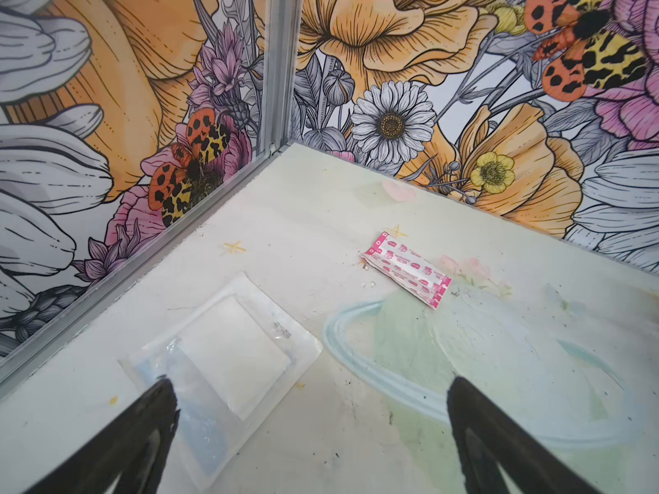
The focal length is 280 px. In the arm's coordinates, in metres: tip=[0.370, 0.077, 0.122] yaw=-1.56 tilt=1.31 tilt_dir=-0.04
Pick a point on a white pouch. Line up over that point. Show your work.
White pouch: at (233, 357)
Going straight down, the gripper lands at: (280, 474)
Error right in the image ≈ -0.039 m
Error up in the image ≈ 0.063 m
Image right, in the arm's axes = (cos(yaw), sin(yaw)) = (cos(-1.56), sin(-1.56)) = (0.011, -1.000)
Image up, in the arm's axes = (-sin(yaw), cos(yaw)) = (1.000, 0.011)
Move = error right × image right + error up × image up = -0.039 × (0.011, -1.000) + 0.063 × (1.000, 0.011) = (0.063, 0.040) m
Target = tip + move = (0.370, 0.077) + (0.063, 0.040) = (0.433, 0.117) m
Distance to move = √(0.063² + 0.040²) = 0.075 m
Lined up before moving (within 0.02 m)? 0.075 ≥ 0.02, so no
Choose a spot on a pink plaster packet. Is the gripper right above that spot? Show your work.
Pink plaster packet: at (390, 256)
Going straight down, the gripper lands at: (280, 474)
Error right in the image ≈ 0.110 m
Error up in the image ≈ 0.183 m
Image right, in the arm's axes = (cos(yaw), sin(yaw)) = (cos(-1.56), sin(-1.56)) = (0.011, -1.000)
Image up, in the arm's axes = (-sin(yaw), cos(yaw)) = (1.000, 0.011)
Move = error right × image right + error up × image up = 0.110 × (0.011, -1.000) + 0.183 × (1.000, 0.011) = (0.184, -0.108) m
Target = tip + move = (0.370, 0.077) + (0.184, -0.108) = (0.554, -0.031) m
Distance to move = √(0.184² + (-0.108)²) = 0.213 m
Lined up (within 0.02 m)? 0.213 ≥ 0.02, so no
